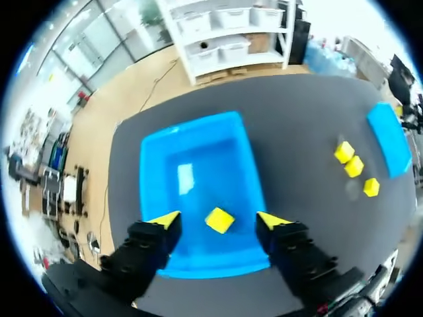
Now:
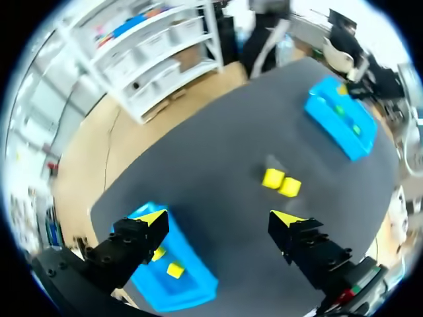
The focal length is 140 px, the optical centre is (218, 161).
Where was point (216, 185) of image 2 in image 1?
[295, 137]
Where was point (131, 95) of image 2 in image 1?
[195, 53]
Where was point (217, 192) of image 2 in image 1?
[295, 143]
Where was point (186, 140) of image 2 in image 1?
[272, 90]
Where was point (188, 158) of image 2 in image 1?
[271, 103]
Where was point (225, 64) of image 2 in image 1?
[289, 63]
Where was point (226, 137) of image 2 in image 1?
[309, 104]
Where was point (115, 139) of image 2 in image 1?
[160, 89]
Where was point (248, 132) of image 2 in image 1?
[326, 109]
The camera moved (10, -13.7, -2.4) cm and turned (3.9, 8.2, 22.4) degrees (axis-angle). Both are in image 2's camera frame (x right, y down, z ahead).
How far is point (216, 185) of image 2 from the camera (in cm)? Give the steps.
In image 1: (295, 137)
Lens distortion: too large to triangulate
Depth ≈ 30.1 cm
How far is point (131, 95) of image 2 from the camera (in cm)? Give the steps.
In image 1: (195, 53)
Lens distortion: too large to triangulate
Depth ≈ 102.2 cm
